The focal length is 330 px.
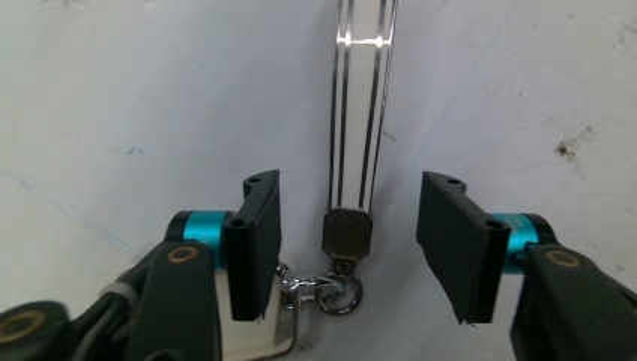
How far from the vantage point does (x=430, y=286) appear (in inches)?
4.61

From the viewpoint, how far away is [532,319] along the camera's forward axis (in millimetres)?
64

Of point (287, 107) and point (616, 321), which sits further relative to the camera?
point (287, 107)

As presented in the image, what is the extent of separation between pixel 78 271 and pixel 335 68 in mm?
132

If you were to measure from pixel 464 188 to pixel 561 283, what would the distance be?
0.034m

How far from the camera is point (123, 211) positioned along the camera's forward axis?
5.09 inches

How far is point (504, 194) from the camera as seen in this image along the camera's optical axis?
0.111 meters

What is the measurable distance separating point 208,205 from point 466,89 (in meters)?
0.102

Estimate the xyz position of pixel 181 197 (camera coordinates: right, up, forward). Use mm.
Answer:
(-53, -7, 126)

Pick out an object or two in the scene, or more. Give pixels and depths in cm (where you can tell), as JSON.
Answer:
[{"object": "metal clasp", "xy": [346, 230], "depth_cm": 10.9}, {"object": "clear looped strap", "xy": [361, 113]}]

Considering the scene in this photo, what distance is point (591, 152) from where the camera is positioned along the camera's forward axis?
0.107 meters

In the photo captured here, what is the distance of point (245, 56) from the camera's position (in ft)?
0.386

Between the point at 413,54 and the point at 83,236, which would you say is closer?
the point at 413,54

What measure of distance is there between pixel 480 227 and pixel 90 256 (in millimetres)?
144

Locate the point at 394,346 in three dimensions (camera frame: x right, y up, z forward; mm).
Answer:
(28, -62, 121)

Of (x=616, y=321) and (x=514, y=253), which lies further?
(x=514, y=253)

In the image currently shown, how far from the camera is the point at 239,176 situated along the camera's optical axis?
122 millimetres

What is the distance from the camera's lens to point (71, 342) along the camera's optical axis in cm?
5.2
